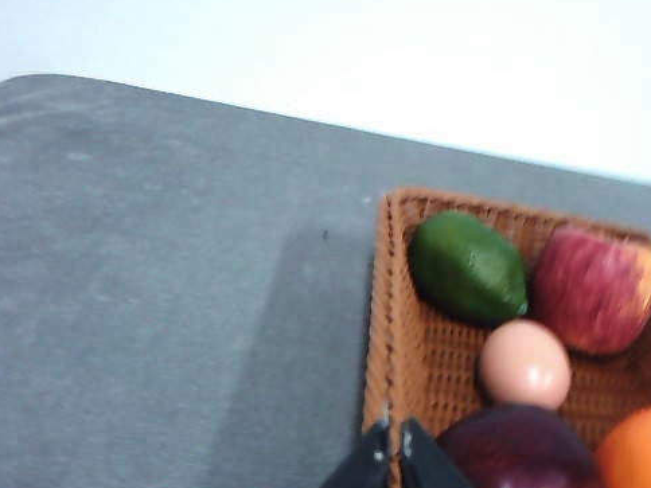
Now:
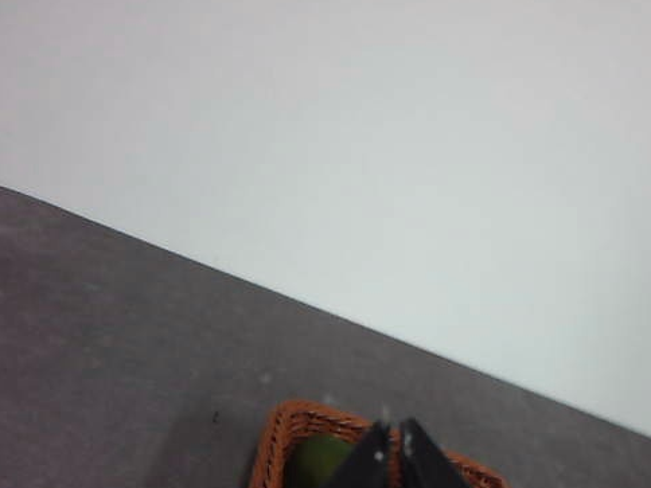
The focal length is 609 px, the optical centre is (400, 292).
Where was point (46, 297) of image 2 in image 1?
[132, 154]
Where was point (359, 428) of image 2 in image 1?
[474, 207]
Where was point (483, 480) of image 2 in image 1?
[626, 240]
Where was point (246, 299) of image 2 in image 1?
[329, 138]
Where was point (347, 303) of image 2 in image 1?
[434, 126]
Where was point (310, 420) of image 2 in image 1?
[423, 205]
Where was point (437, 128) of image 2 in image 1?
out of view
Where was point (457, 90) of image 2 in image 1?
out of view
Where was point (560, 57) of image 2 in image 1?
out of view
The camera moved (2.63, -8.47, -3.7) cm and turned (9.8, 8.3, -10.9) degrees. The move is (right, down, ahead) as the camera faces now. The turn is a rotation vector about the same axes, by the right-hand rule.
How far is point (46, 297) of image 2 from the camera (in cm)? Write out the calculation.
Match in image 1: (132, 154)
Lens distortion: small
With the camera's turn undone = (132, 154) rotated by (-9.8, -8.3, 10.9) degrees = (53, 195)
Shift in y = 195 - 297 = -102 px
Pixels from centre = 195 - 292 = -97 px
Depth = (focal length · move down - pixels from centre · move ahead) / shift = (609 · (-8.47) - (-97) · (-3.7)) / (-102) = (-5158.23 - 358.9) / (-102) = -5517.13 / (-102) = 54.1 cm
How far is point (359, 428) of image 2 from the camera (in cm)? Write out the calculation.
Match in image 1: (474, 207)
Lens distortion: small
With the camera's turn undone = (474, 207) rotated by (-9.8, -8.3, 10.9) degrees = (390, 318)
Shift in y = 318 - 428 = -110 px
Pixels from centre = 318 - 292 = 26 px
Depth = (focal length · move down - pixels from centre · move ahead) / shift = (609 · (-8.47) - 26 · (-3.7)) / (-110) = (-5158.23 - (-96.2)) / (-110) = -5062.03 / (-110) = 46.0 cm
